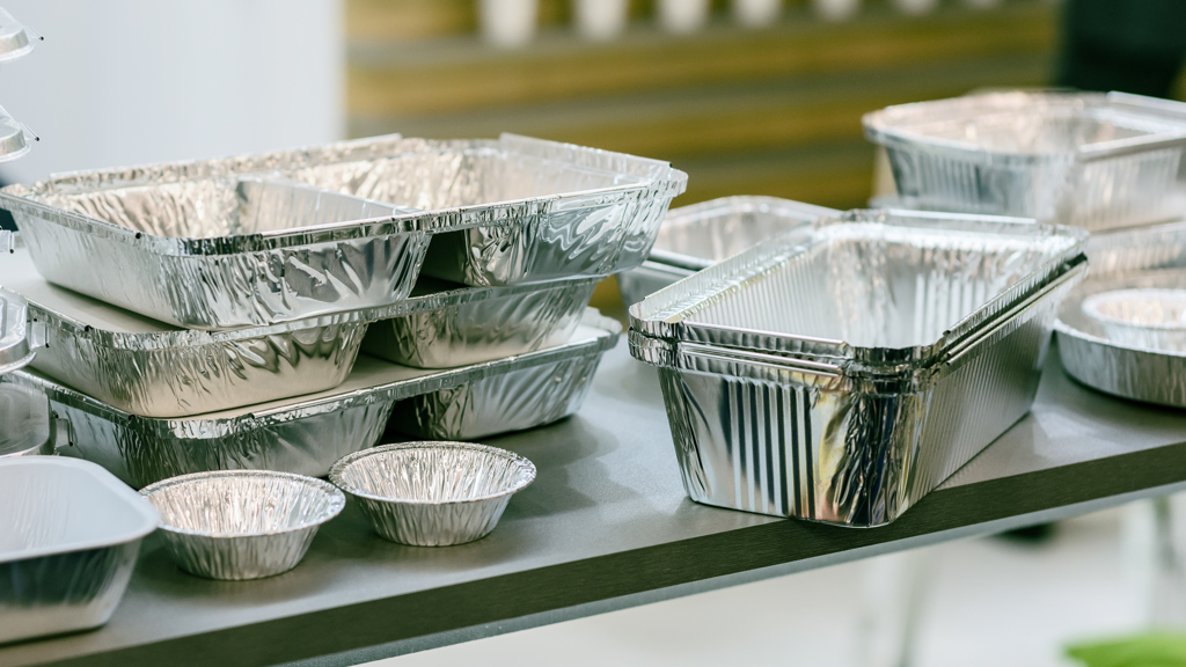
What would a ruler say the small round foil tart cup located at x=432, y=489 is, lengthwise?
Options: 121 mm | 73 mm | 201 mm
73 mm
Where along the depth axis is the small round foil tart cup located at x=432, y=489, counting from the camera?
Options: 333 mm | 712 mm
712 mm
